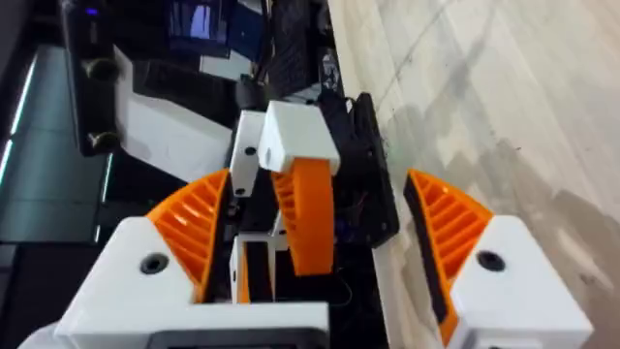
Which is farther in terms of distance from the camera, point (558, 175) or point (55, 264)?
point (55, 264)

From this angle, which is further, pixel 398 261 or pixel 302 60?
pixel 302 60

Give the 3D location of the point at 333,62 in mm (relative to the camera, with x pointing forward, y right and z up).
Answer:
(712, 39, 215)

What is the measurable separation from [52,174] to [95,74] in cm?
361.1

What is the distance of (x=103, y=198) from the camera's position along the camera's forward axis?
10.566 ft

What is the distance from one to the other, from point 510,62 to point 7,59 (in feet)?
13.135

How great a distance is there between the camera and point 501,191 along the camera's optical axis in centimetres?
26.3

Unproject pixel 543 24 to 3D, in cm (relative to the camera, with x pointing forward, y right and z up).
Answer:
(23.9, 15.6, 9.8)

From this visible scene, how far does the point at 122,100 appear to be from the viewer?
27.5 cm

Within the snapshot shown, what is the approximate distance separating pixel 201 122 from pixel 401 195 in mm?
226

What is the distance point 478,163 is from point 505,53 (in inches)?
3.37

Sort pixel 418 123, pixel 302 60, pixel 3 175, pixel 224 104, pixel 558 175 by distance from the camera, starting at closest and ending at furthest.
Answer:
pixel 558 175 < pixel 224 104 < pixel 418 123 < pixel 302 60 < pixel 3 175

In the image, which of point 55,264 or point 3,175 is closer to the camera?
point 55,264

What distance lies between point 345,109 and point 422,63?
6.65 inches

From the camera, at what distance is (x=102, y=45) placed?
247 millimetres

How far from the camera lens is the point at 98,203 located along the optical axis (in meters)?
3.216

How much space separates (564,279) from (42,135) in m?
3.947

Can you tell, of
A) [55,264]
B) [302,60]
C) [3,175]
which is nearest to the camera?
[302,60]

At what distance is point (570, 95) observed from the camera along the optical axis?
0.219 m

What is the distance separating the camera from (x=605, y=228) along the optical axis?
0.194 metres

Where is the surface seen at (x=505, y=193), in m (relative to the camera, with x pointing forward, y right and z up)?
(0.259, 0.140, -0.018)

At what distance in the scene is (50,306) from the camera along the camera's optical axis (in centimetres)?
139.2

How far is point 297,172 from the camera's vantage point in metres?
0.180
